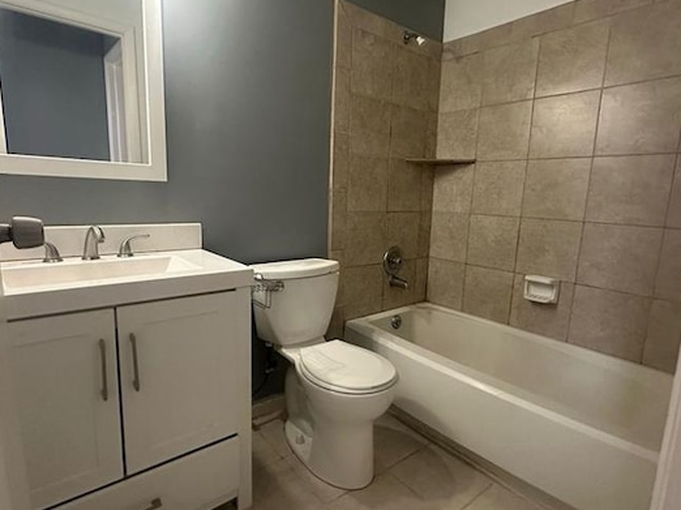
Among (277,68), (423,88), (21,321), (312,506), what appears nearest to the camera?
(21,321)

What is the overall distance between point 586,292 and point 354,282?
1170 mm

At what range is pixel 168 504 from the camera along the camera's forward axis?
1.12 meters

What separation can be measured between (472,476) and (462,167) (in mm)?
1638

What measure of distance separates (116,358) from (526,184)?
77.8 inches

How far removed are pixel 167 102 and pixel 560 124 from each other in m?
1.80

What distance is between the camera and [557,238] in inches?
73.3

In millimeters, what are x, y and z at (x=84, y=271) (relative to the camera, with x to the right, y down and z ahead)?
(-844, 56, 1224)

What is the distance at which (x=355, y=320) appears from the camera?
6.84ft

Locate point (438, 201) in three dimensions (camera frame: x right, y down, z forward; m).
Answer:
(0.64, -0.35, 2.37)

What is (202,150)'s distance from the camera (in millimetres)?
1527

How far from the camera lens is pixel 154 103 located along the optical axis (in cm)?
140

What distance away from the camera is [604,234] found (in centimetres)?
171

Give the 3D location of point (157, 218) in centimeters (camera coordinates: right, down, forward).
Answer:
(-72, -14, 146)

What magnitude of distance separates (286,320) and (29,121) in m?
1.12

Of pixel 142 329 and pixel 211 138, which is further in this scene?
pixel 211 138

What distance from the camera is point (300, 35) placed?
1720mm

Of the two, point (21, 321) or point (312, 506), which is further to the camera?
point (312, 506)

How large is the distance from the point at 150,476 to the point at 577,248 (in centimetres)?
199

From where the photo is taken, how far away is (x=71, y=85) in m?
1.27

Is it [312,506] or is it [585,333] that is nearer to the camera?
[312,506]

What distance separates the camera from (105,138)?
52.9 inches

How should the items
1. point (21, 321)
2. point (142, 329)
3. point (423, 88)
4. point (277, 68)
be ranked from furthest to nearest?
point (423, 88) > point (277, 68) > point (142, 329) > point (21, 321)
